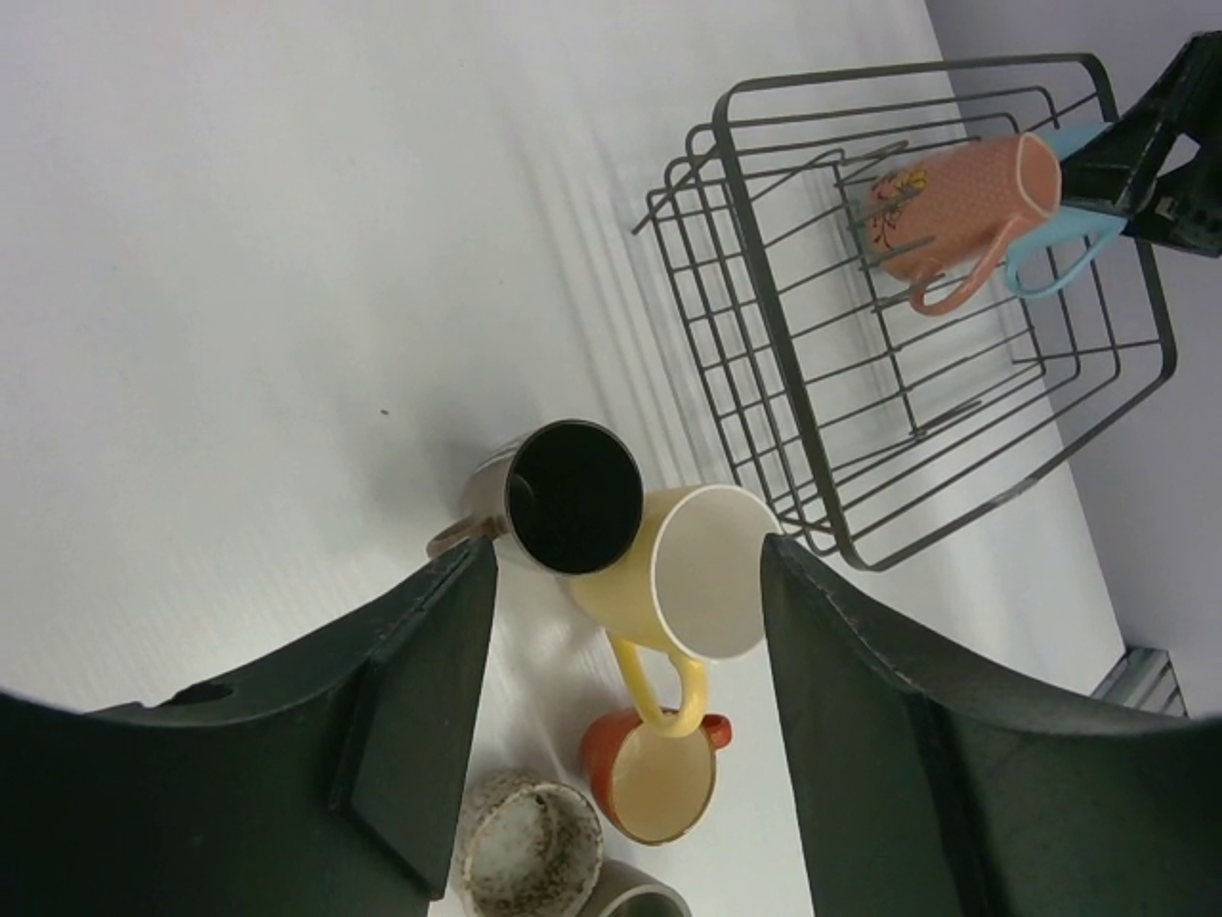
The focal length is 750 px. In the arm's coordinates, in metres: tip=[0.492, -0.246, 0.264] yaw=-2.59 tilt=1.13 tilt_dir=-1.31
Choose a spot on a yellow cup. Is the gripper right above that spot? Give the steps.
Yellow cup: at (680, 597)
Going straight down, the gripper lands at: (365, 576)
Offset right in the picture ≈ 0.148 m
Offset up in the picture ≈ -0.009 m
Picture right, in the arm's axes = (cos(yaw), sin(yaw)) = (cos(-2.59), sin(-2.59)) = (-0.852, -0.524)
Picture up, in the arm's axes = (-sin(yaw), cos(yaw)) = (0.524, -0.852)
Move = offset right × picture right + offset up × picture up = 0.148 × (-0.852, -0.524) + (-0.009) × (0.524, -0.852) = (-0.131, -0.070) m
New position = tip + move = (0.492, -0.246) + (-0.131, -0.070) = (0.361, -0.316) m
Length of the move = √((-0.131)² + (-0.070)²) = 0.149 m
Lined up (within 0.02 m)? 0.149 ≥ 0.02, so no
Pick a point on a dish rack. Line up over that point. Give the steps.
Dish rack: at (884, 425)
Going straight down, the gripper lands at: (365, 576)
Offset right in the picture ≈ 0.363 m
Offset up in the picture ≈ 0.115 m
Picture right, in the arm's axes = (cos(yaw), sin(yaw)) = (cos(-2.59), sin(-2.59)) = (-0.852, -0.524)
Picture up, in the arm's axes = (-sin(yaw), cos(yaw)) = (0.524, -0.852)
Move = offset right × picture right + offset up × picture up = 0.363 × (-0.852, -0.524) + 0.115 × (0.524, -0.852) = (-0.249, -0.288) m
New position = tip + move = (0.492, -0.246) + (-0.249, -0.288) = (0.243, -0.534) m
Length of the move = √((-0.249)² + (-0.288)²) = 0.381 m
Lined up before the move (within 0.02 m)? 0.381 ≥ 0.02, so no
